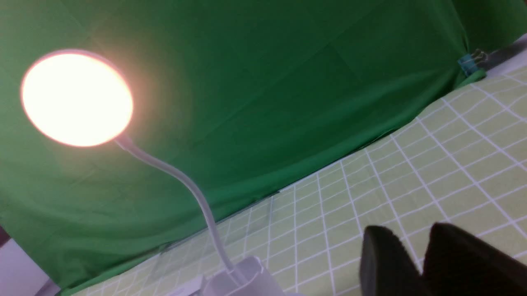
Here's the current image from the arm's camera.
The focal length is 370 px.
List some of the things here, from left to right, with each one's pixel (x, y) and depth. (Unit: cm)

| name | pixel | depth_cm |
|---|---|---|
| green cloth | [249, 99] | 66.8 |
| blue binder clip | [469, 63] | 61.6 |

